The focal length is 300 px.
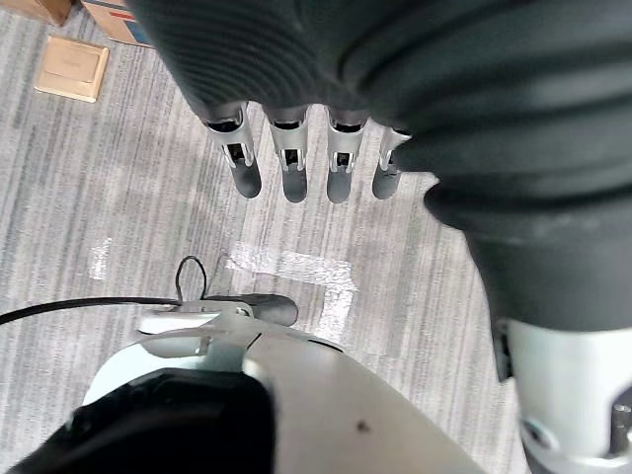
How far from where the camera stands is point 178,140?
0.58 m

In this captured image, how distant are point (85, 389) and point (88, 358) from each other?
0.06 meters

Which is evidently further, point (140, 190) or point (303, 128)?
point (140, 190)

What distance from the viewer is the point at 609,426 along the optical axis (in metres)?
0.06

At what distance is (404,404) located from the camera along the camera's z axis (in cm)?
10.5

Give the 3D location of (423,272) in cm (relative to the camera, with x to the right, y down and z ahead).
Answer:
(19.9, 5.2, 61.2)

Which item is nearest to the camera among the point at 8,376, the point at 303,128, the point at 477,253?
the point at 477,253

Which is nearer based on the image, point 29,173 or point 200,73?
point 200,73

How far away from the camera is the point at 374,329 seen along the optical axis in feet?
1.96

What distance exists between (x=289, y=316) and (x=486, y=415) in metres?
0.46

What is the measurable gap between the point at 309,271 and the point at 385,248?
161mm

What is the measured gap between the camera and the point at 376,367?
599 mm

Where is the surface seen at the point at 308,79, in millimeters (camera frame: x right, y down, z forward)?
(-4, -41, 74)

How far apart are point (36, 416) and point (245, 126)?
75.1cm

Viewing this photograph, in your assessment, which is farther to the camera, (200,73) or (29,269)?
(29,269)

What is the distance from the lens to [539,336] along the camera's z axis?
2.58 inches

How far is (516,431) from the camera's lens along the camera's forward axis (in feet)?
2.07

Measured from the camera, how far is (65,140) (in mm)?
560

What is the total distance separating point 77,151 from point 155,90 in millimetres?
187

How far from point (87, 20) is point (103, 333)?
0.60 m

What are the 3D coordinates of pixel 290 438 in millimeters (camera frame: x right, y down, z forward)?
(-9, 49, 76)

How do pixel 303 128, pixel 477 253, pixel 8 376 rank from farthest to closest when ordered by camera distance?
pixel 8 376 > pixel 303 128 > pixel 477 253

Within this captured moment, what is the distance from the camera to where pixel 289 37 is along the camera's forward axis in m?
0.06
